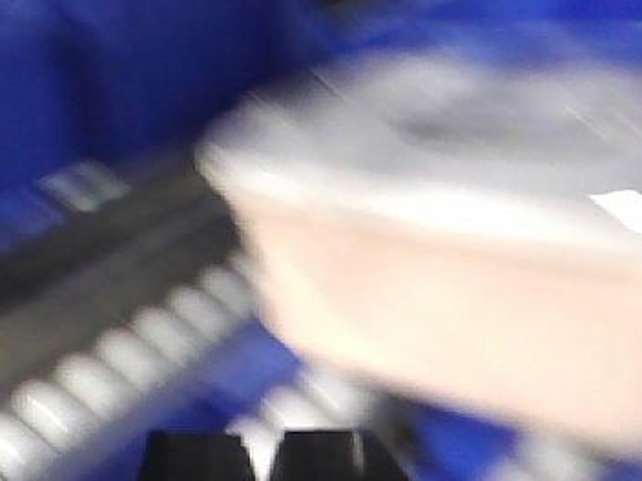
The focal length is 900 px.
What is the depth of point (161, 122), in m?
0.925
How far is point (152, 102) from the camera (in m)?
0.910
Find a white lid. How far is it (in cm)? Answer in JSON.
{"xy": [444, 157], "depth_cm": 44.1}
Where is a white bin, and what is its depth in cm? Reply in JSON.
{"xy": [566, 250], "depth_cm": 41.0}
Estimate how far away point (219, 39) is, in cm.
94.3
